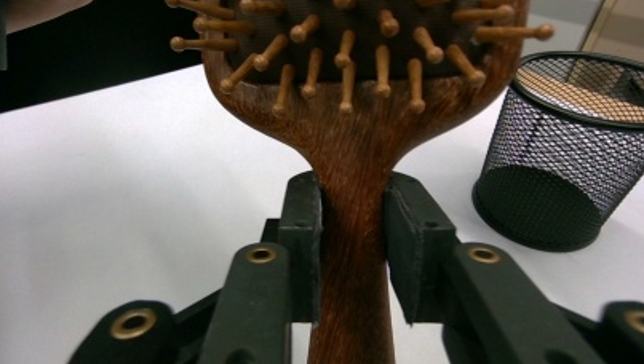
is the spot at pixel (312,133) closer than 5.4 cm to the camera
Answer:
nope
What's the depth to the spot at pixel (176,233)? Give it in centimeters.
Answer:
about 24.2 cm
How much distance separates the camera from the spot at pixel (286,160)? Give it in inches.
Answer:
about 11.9 in
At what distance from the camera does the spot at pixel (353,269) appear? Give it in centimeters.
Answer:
about 8.8 cm
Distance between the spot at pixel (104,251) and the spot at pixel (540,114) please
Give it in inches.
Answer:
about 10.9 in
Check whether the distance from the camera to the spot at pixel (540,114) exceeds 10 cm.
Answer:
yep
